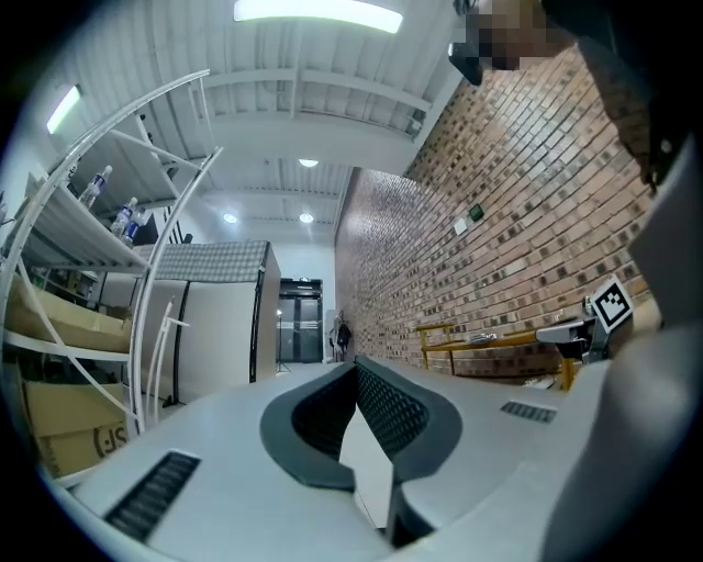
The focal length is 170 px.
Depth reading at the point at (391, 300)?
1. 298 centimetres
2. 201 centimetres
2
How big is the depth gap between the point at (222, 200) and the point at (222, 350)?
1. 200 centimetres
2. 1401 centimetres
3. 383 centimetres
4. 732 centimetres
3
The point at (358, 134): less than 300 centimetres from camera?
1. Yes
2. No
1
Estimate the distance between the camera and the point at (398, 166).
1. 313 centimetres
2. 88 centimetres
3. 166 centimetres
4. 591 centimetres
3
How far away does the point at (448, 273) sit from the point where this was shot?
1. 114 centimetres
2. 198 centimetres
1
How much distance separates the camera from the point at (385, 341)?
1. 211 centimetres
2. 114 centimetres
1
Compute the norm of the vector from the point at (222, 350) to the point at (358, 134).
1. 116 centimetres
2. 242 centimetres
2
